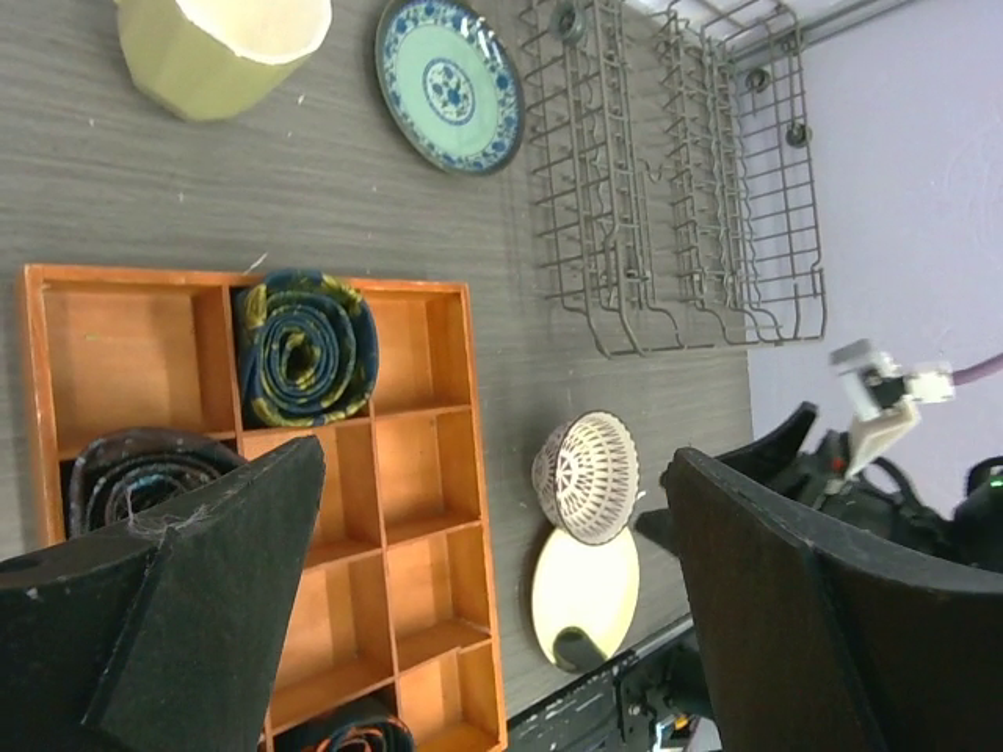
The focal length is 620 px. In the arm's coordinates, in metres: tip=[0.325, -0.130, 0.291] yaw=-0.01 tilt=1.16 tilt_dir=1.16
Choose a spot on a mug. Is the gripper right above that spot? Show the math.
Mug: pixel (220, 49)
Where the gripper would land: (227, 447)
Gap right in the image ~ -0.024 m
Gap up in the image ~ 0.182 m
Image right, in the arm's axes = (cos(yaw), sin(yaw)) = (cos(-0.01), sin(-0.01)) = (1.000, -0.010)
Image up, in the arm's axes = (-sin(yaw), cos(yaw)) = (0.010, 1.000)
Move = gap right * image right + gap up * image up = -0.024 * (1.000, -0.010) + 0.182 * (0.010, 1.000) = (-0.022, 0.182) m
Target = tip + move = (0.325, -0.130) + (-0.022, 0.182) = (0.303, 0.052) m
Length of the move = sqrt((-0.022)**2 + 0.182**2) = 0.183 m
Lined up (within 0.02 m)? 0.183 >= 0.02, so no
